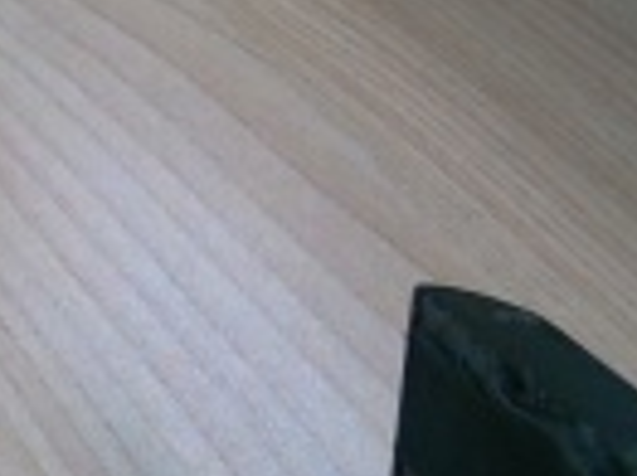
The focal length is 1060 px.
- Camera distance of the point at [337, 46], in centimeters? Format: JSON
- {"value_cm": 21.0}
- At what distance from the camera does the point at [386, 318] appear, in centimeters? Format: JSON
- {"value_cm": 18.1}
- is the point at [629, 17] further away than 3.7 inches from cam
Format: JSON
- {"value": true}
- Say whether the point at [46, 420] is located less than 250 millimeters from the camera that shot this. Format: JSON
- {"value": true}
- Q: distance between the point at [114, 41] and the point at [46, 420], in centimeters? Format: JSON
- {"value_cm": 8.0}
